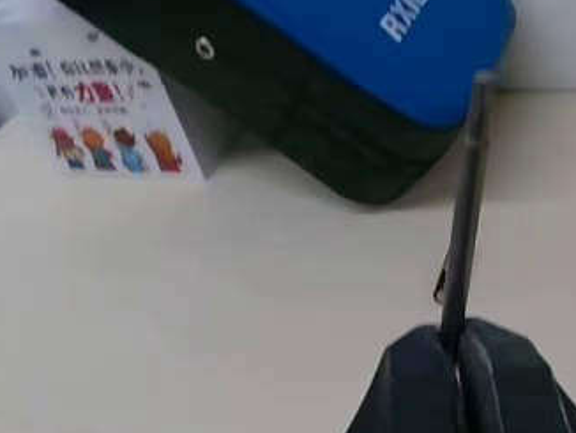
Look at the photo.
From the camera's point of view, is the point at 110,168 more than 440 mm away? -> Yes.
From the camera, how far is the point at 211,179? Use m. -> 0.598 m.
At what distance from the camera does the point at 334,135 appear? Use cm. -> 44.1 cm.
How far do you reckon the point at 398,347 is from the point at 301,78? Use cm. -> 35.3 cm.
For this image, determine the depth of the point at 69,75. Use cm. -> 58.8 cm.
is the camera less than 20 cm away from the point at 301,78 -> No.
